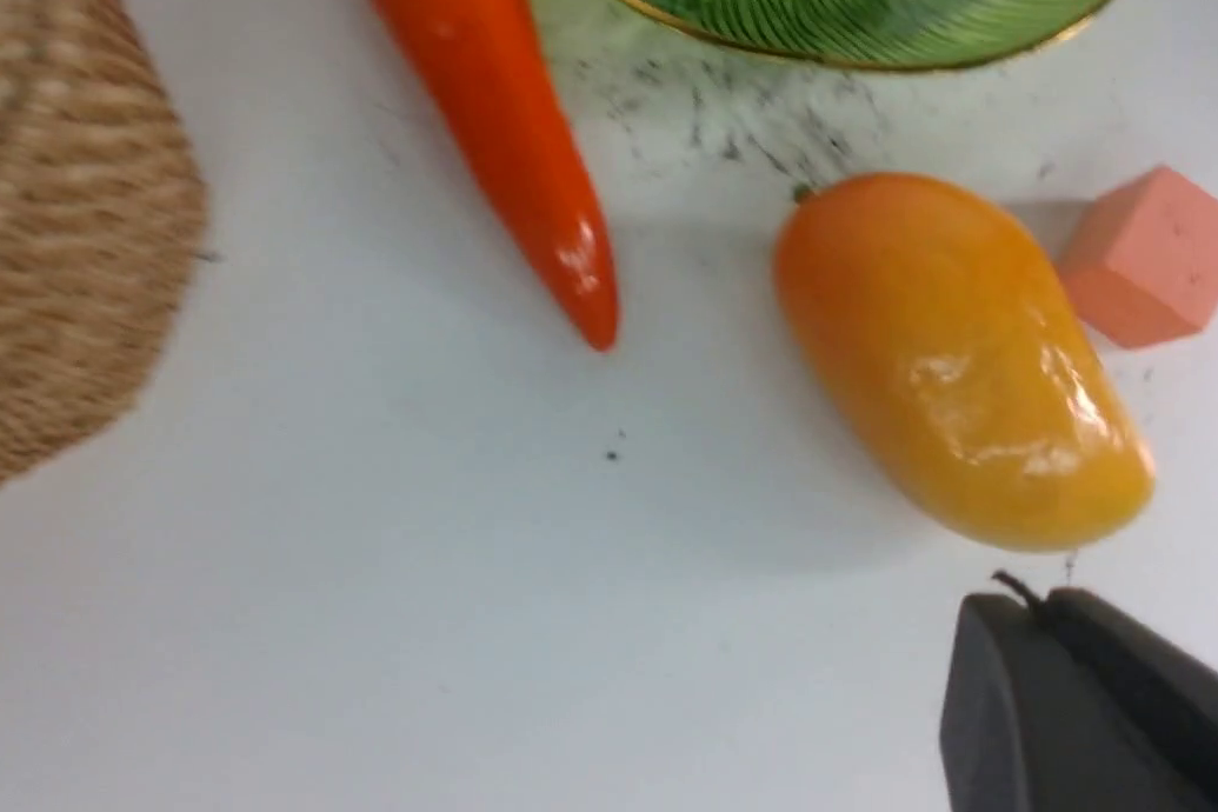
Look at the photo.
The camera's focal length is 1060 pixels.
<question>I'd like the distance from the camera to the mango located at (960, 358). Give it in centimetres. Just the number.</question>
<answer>24.7</answer>
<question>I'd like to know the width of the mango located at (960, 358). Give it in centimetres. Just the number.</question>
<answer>5.9</answer>
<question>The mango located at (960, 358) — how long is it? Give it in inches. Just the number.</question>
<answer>4.1</answer>
